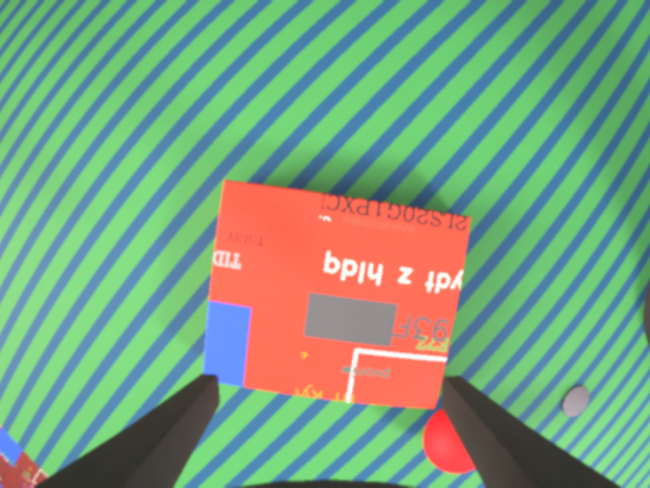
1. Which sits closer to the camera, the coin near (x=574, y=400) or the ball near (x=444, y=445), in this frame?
ball
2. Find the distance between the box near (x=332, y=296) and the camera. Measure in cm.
19.0
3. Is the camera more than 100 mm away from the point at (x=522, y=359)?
Yes.
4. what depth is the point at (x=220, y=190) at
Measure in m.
0.210
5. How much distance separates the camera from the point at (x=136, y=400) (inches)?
8.5
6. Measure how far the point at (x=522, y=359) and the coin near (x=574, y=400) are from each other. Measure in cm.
5.5
